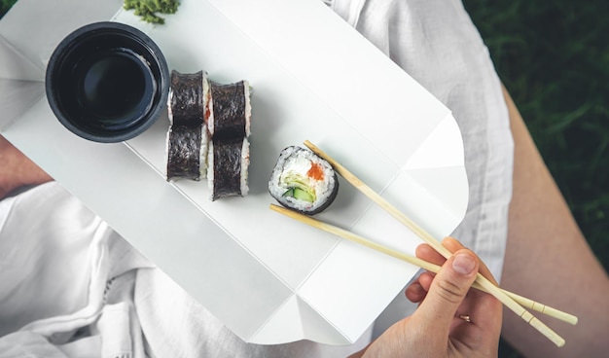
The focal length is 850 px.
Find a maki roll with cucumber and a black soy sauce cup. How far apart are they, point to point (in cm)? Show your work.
Maki roll with cucumber: pixel (303, 181), depth ≈ 51.2 cm
Black soy sauce cup: pixel (107, 82), depth ≈ 52.4 cm
Gap across the image ≈ 13.5 cm
Depth gap = 52.4 - 51.2 = 1.2 cm
Total distance = √(gap across the image² + depth gap²) = √(13.5² + 1.2²) = 13.6 cm
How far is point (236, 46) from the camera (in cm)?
53.3
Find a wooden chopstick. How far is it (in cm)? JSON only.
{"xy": [386, 251], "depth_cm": 51.5}
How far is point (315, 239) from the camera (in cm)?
52.9
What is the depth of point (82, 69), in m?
0.52
